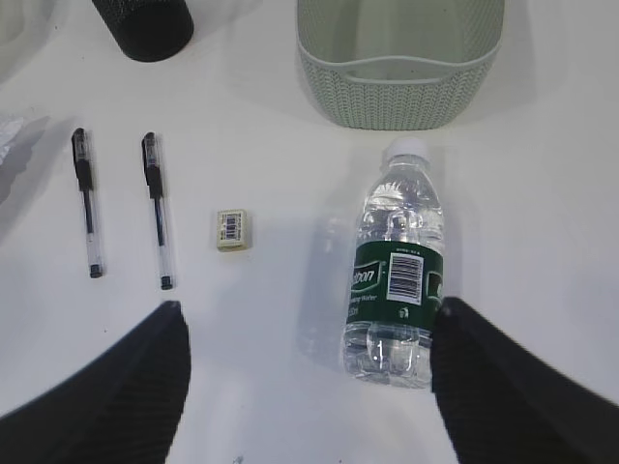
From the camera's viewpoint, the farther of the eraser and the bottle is the eraser.
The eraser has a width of 2.4 cm.
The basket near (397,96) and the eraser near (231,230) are 16.3 cm apart.
